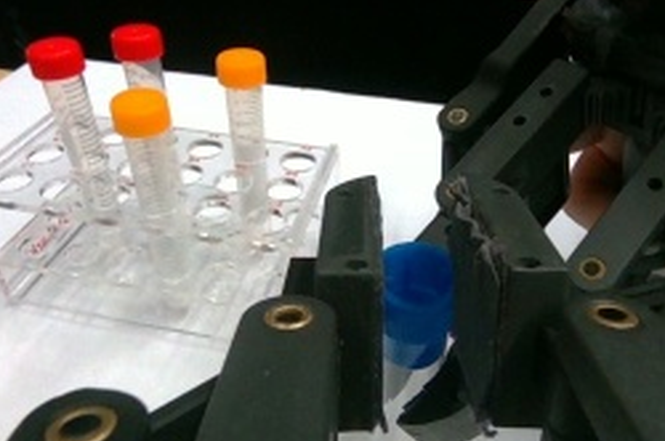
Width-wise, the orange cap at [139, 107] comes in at 0.8in.
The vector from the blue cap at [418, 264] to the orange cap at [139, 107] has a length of 5.9in.
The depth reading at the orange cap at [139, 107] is 8.4in.
